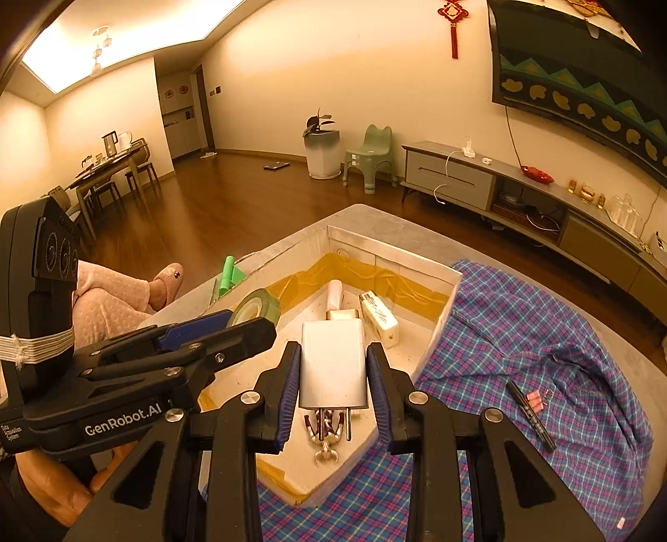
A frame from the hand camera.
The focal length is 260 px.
In this photo, does the point at x=178, y=187 lie less than 5 m from the point the shot was taken from?
Answer: Yes
In this photo, does the point at x=246, y=141 lie less than 2 m from the point the shot was taken from?
Answer: No
In this photo, does the point at x=453, y=348 lie less than 0.2 m from the point the shot was taken from?
Answer: No
In this photo, does the point at x=445, y=226 lie less than 2.8 m from the point the shot was taken from?
Answer: Yes
